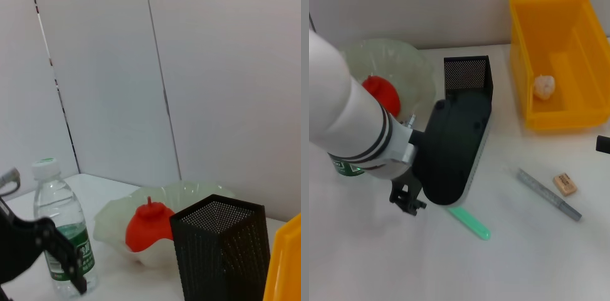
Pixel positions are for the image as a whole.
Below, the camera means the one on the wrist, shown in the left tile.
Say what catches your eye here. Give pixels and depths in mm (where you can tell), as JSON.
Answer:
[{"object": "bottle", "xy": [62, 231]}, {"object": "orange", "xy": [147, 227], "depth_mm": 526}]

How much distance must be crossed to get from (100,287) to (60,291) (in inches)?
2.00

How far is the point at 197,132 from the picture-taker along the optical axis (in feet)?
2.17

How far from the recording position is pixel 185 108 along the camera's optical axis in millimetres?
662

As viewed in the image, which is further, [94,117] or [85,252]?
[94,117]

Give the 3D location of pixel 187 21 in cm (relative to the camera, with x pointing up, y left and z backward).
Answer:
(20.1, -5.8, -59.6)

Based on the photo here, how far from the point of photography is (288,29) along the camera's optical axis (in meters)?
0.48

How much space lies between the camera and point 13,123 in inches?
36.77

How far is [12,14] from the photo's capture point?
904mm

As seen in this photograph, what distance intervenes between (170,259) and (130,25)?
428mm

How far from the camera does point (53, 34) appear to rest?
917mm

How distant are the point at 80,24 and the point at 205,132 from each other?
38.4cm

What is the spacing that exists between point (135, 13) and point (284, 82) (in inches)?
12.16

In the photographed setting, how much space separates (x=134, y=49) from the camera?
0.71m

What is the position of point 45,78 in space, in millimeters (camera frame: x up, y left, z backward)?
(183, 267, -969)

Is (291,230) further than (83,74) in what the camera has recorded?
No

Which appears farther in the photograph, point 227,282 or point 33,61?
point 33,61

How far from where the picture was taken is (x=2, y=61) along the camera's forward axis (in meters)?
0.90
